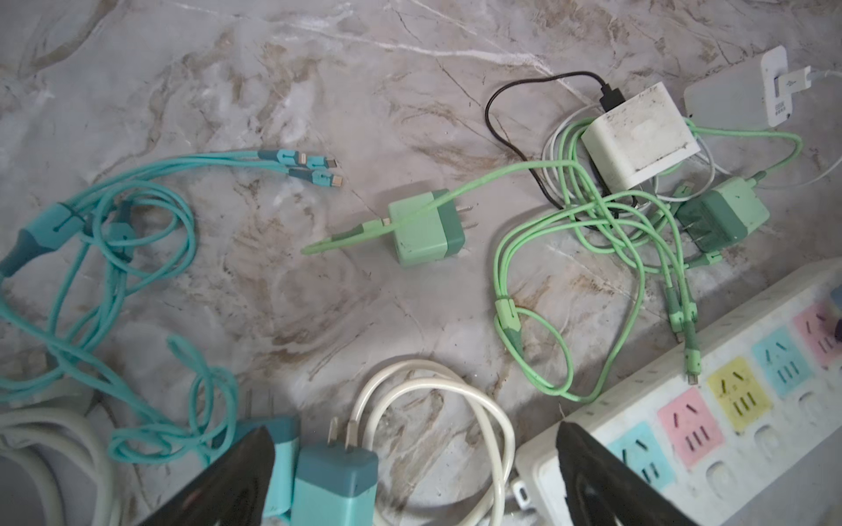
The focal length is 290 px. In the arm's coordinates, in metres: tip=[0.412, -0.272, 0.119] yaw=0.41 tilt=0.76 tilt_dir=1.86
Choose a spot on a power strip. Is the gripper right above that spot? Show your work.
Power strip: at (738, 396)
Spot straight below the gripper: (398, 402)
Gap right in the image ≈ 0.214 m
Gap up in the image ≈ 0.004 m
Image right, in the arm's axes = (cos(yaw), sin(yaw)) = (cos(0.41), sin(0.41)) = (0.917, 0.399)
Image up, in the arm's axes = (-sin(yaw), cos(yaw)) = (-0.399, 0.917)
Move = gap right × image right + gap up × image up = 0.214 × (0.917, 0.399) + 0.004 × (-0.399, 0.917) = (0.195, 0.089) m
New position = tip + move = (0.412, -0.272) + (0.195, 0.089) = (0.607, -0.183) m
Distance to move = √(0.195² + 0.089²) = 0.214 m
Lined up (within 0.02 m)? 0.214 ≥ 0.02, so no
